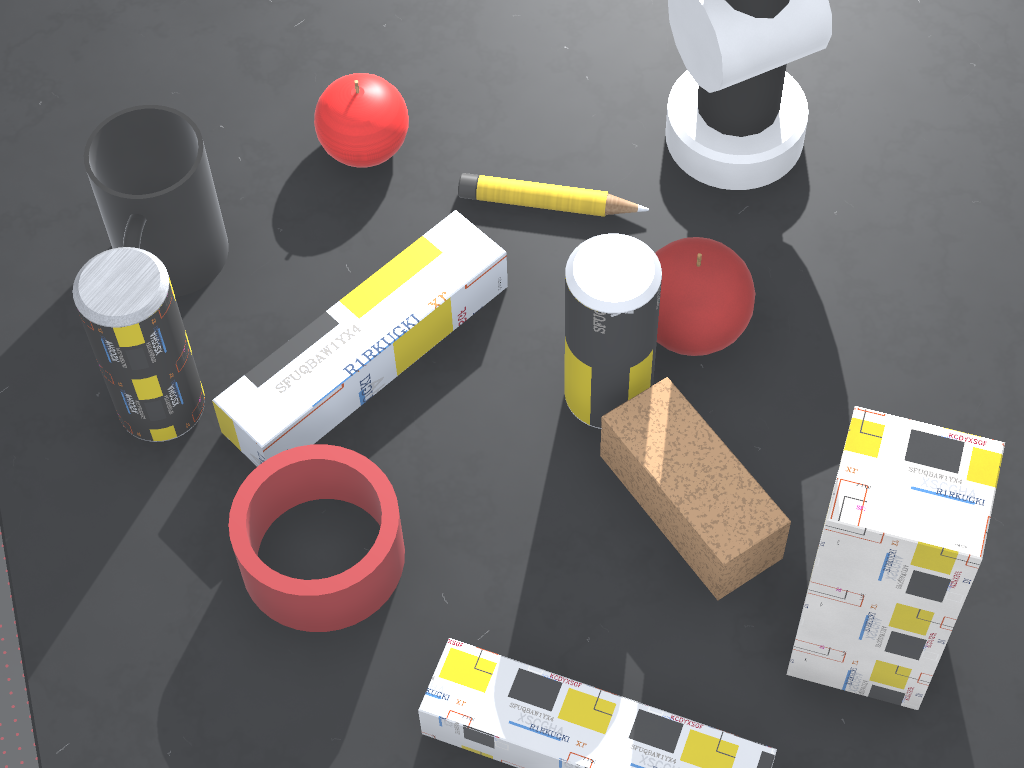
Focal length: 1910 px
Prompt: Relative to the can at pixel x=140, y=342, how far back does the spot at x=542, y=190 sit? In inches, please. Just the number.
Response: 7

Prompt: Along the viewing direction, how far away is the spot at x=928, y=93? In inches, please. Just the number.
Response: 50

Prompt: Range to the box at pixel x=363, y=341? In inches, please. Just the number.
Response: 45

